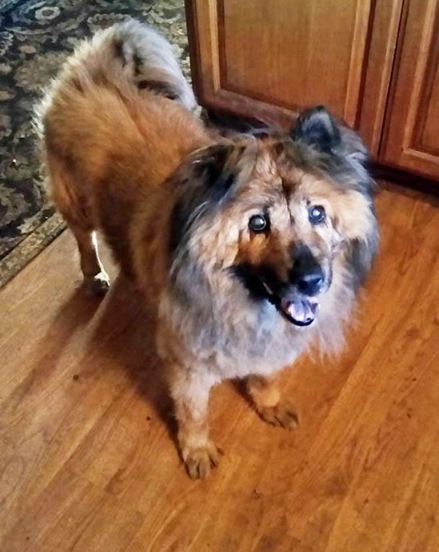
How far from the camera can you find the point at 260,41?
197 centimetres

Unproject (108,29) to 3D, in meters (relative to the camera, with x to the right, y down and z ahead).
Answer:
(-0.26, -0.57, 1.63)

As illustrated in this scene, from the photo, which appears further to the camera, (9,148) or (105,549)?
(9,148)

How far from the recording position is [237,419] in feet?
5.51

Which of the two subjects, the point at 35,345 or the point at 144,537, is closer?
the point at 144,537

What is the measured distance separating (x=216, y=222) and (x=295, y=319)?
261 millimetres

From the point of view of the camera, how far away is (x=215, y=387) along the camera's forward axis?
1.74 m

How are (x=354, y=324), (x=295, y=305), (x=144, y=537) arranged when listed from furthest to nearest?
(x=354, y=324) → (x=144, y=537) → (x=295, y=305)

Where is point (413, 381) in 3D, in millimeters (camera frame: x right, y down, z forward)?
(474, 258, 1721)

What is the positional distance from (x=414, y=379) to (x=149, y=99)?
92cm

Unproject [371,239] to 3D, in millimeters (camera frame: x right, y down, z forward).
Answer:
(280, -68, 1297)

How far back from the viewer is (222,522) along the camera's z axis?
1512 mm

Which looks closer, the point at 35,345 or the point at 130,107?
the point at 130,107

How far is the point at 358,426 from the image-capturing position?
5.41 ft

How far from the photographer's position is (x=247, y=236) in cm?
116

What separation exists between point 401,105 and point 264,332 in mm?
879

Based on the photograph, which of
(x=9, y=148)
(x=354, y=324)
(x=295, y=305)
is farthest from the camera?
(x=9, y=148)

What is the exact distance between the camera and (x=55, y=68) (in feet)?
8.25

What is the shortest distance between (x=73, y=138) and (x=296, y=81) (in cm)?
77

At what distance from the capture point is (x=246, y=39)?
1.99 m

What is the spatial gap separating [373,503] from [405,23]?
1.14 metres

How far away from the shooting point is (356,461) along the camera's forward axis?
5.23 feet

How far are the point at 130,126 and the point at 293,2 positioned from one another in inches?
25.6
